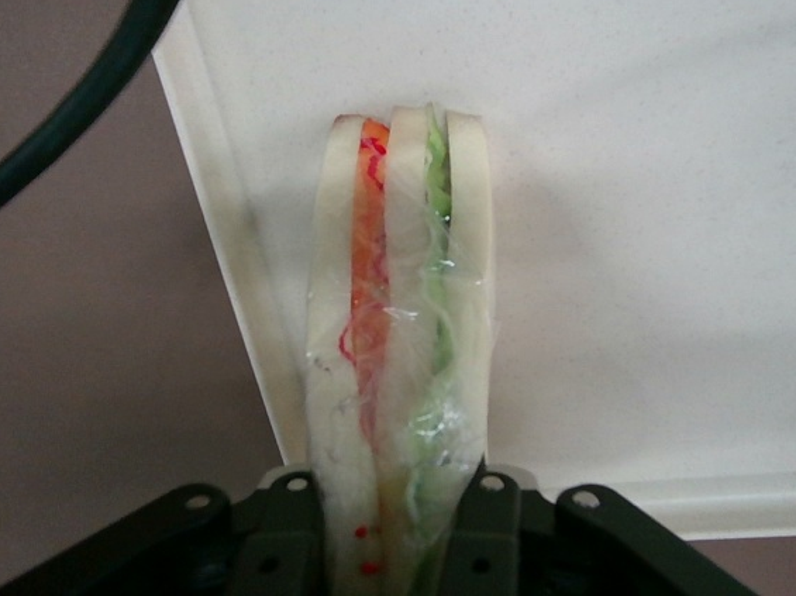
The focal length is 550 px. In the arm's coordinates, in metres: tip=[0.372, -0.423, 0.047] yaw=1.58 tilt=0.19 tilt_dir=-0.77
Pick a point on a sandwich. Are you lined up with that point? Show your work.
Sandwich: at (398, 344)
Spot straight below the gripper: (433, 367)
Error right in the image ≈ 0.006 m, ignoring height (the point only appears left of the landing spot because of the viewpoint)
Error up in the image ≈ 0.051 m
Image right, in the arm's axes = (cos(yaw), sin(yaw)) = (cos(1.58), sin(1.58)) = (-0.009, 1.000)
Image up, in the arm's axes = (-sin(yaw), cos(yaw)) = (-1.000, -0.009)
Move = error right × image right + error up × image up = 0.006 × (-0.009, 1.000) + 0.051 × (-1.000, -0.009) = (-0.051, 0.006) m
Target = tip + move = (0.372, -0.423) + (-0.051, 0.006) = (0.321, -0.417) m
Distance to move = √((-0.051)² + 0.006²) = 0.051 m
Lined up (within 0.02 m)? 0.051 ≥ 0.02, so no
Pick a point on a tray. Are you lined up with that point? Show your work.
Tray: at (672, 202)
Spot straight below the gripper: (433, 367)
Error right in the image ≈ 0.080 m
Error up in the image ≈ 0.065 m
Image right, in the arm's axes = (cos(yaw), sin(yaw)) = (cos(1.58), sin(1.58)) = (-0.009, 1.000)
Image up, in the arm's axes = (-sin(yaw), cos(yaw)) = (-1.000, -0.009)
Move = error right × image right + error up × image up = 0.080 × (-0.009, 1.000) + 0.065 × (-1.000, -0.009) = (-0.066, 0.079) m
Target = tip + move = (0.372, -0.423) + (-0.066, 0.079) = (0.306, -0.344) m
Distance to move = √((-0.066)² + 0.079²) = 0.103 m
Lined up (within 0.02 m)? 0.103 ≥ 0.02, so no
